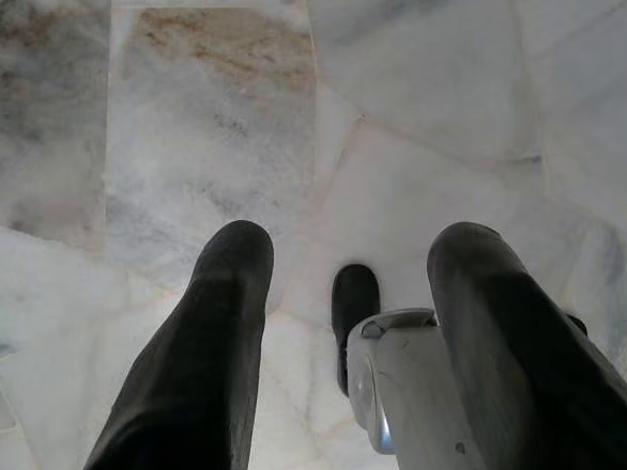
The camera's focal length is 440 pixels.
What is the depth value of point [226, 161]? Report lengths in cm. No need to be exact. 66cm
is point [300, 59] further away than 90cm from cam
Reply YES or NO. NO
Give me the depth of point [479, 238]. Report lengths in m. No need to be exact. 0.09m
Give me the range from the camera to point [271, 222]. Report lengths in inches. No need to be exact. 26in
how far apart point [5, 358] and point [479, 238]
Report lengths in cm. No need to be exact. 79cm
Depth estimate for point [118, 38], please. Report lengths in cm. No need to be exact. 66cm
